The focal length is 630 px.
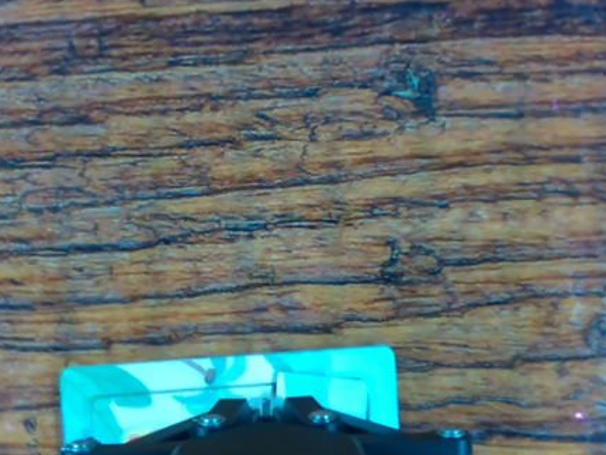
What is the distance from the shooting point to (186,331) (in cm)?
28.2

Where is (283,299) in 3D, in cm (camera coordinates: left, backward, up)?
(0.9, -28.3, -3.2)

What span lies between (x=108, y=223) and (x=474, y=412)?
18.3cm

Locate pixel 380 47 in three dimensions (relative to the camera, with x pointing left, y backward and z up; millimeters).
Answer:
(-34, -282, 78)

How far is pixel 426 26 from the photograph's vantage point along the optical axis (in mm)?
282

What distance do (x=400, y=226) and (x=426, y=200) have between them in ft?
0.053

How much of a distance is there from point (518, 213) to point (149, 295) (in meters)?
0.167

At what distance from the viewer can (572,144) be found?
28.5cm

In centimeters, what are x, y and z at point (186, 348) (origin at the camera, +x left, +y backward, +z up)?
(5.2, -28.2, -5.4)

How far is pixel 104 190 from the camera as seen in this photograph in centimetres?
27.9

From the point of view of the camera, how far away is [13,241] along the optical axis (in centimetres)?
27.8

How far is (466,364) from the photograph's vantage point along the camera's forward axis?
0.286m

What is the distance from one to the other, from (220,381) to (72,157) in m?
0.119

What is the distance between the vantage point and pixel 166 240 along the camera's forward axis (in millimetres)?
281

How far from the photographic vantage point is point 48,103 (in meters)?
0.277

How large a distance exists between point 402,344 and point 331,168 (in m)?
0.085

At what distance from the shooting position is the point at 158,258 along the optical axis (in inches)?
11.05

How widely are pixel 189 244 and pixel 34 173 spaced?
0.075 meters
